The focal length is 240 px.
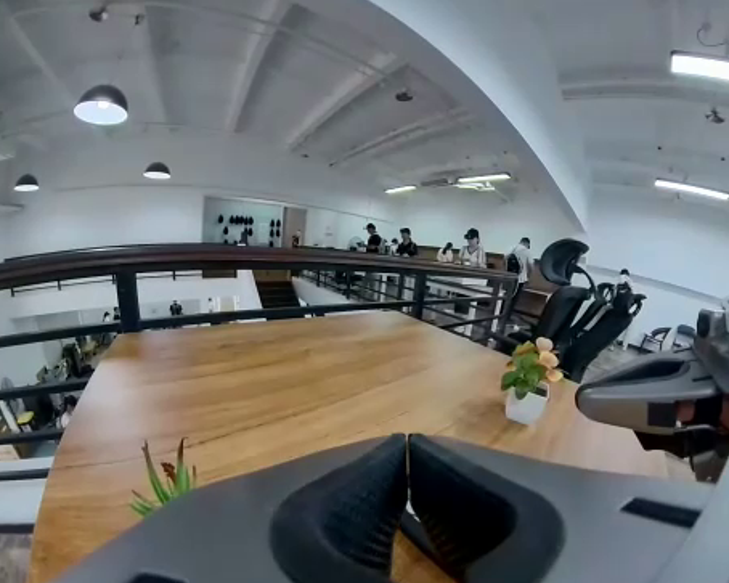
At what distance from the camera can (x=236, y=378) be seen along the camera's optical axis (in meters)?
0.419

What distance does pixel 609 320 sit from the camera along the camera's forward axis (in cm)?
102.6

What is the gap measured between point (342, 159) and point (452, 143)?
8.465ft

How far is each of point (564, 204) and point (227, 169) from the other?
623.4cm

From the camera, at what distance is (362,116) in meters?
3.854

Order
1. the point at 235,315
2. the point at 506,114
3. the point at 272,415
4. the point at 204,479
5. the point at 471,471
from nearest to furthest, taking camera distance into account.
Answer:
the point at 471,471 → the point at 204,479 → the point at 272,415 → the point at 235,315 → the point at 506,114

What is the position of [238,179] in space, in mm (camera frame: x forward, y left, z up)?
(4994, 2798, 2487)

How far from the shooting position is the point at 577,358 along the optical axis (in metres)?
1.150

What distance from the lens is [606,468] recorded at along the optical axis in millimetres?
198

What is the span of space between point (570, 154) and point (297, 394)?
4.017 m

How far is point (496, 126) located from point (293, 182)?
5026mm

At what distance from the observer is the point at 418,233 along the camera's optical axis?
5786 millimetres

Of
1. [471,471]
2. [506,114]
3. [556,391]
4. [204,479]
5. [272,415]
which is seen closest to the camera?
[471,471]

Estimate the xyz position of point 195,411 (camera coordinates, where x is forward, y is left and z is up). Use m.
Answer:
(0.311, 0.263, -0.173)

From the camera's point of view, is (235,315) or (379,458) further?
(235,315)

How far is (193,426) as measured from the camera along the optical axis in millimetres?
281

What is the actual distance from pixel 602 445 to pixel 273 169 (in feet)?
20.963

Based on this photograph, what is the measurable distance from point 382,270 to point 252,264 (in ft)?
1.855

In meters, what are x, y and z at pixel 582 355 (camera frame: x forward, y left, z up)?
(1.121, -1.355, -0.379)

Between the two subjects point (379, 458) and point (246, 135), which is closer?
point (379, 458)

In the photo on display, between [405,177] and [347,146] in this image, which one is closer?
[347,146]

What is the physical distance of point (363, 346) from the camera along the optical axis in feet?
2.076

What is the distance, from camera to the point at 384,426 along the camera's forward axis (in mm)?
328
